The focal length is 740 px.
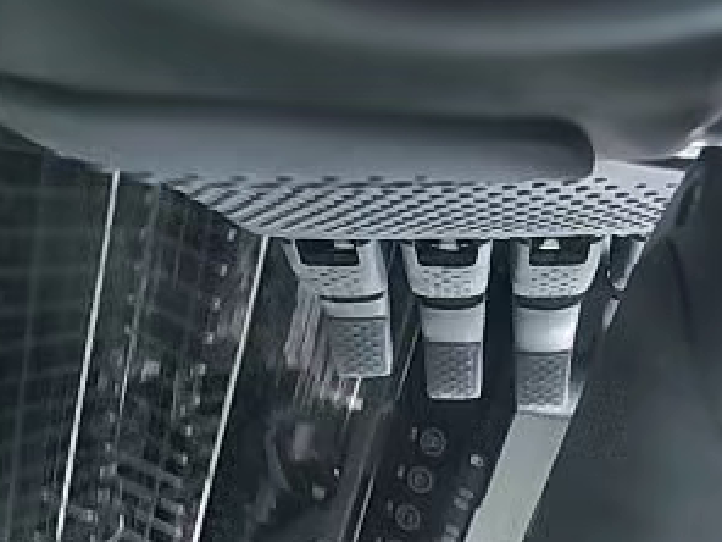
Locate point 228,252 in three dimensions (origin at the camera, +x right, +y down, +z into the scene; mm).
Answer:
(-72, -8, 438)

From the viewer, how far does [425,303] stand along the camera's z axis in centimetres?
18.0

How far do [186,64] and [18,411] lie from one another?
1.462 ft

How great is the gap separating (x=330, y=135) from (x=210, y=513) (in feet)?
1.432

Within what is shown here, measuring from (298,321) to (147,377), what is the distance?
0.108 metres

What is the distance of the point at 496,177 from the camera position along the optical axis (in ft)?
0.211

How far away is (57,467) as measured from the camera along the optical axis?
0.469 meters

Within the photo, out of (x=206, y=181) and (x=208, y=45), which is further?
(x=206, y=181)

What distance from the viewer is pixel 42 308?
450 millimetres

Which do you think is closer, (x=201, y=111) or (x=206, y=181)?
(x=201, y=111)

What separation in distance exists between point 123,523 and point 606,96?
0.492m

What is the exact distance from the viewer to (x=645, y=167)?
82 mm

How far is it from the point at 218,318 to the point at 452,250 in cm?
30.7

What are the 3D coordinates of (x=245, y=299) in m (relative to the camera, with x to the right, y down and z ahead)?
(-0.063, 0.018, 0.435)

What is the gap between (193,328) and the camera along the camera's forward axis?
1.478 feet

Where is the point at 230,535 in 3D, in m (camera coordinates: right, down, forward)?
(-0.079, 0.162, 0.454)

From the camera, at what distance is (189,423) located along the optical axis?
0.460m

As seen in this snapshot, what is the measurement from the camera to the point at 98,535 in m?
0.484

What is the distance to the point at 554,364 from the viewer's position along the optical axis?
0.184 metres

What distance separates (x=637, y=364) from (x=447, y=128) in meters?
0.024

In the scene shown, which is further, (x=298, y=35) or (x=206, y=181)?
(x=206, y=181)
